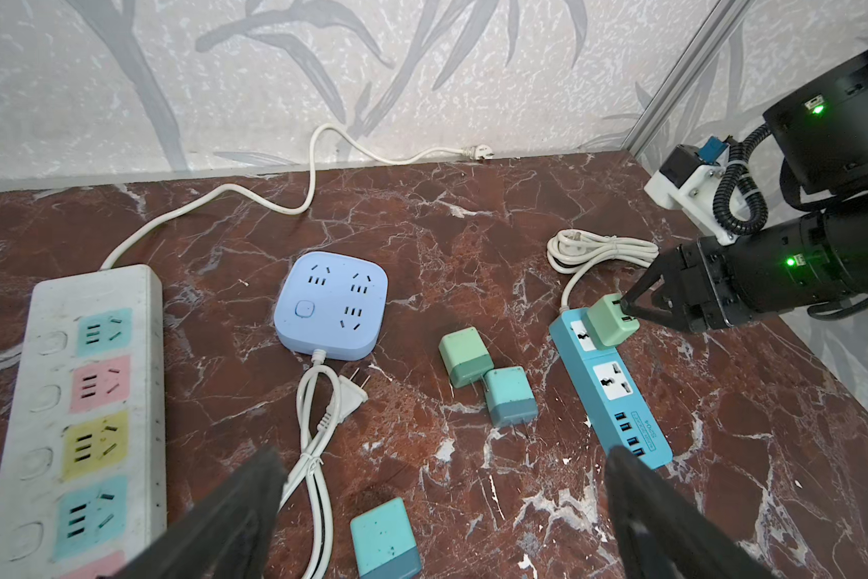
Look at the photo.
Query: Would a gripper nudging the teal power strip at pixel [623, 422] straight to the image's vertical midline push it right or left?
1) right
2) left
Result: 2
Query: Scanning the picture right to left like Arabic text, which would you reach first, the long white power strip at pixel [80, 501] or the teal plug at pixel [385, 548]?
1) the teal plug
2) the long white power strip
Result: 1
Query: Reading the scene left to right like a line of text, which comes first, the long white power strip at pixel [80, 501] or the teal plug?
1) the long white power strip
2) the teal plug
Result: 1
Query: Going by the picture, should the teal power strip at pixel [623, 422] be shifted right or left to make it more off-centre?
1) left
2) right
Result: 2
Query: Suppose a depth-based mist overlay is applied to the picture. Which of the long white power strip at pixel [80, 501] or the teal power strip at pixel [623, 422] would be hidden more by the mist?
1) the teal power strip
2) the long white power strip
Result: 1
